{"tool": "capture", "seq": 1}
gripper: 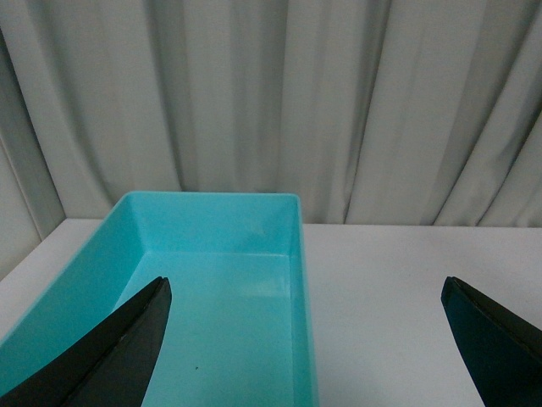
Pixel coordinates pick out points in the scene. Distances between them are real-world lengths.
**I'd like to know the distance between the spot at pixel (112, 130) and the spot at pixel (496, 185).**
60.4 centimeters

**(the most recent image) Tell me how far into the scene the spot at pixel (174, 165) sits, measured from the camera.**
51.1 centimeters

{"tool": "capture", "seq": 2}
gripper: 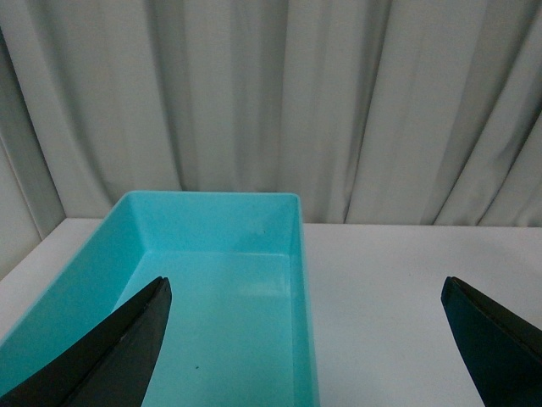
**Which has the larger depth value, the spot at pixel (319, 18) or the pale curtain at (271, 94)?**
The pale curtain at (271, 94)

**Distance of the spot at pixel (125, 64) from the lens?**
42.2 centimeters

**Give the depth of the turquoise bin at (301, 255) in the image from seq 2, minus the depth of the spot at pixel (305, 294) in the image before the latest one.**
4.9 centimeters

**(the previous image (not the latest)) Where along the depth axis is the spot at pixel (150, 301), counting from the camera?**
8.5 centimeters

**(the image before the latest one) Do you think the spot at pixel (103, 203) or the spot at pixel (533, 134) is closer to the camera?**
The spot at pixel (533, 134)

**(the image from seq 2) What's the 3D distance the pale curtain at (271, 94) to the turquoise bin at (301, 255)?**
24.0 centimeters

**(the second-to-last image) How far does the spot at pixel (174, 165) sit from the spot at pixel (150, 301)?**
44.9 centimeters

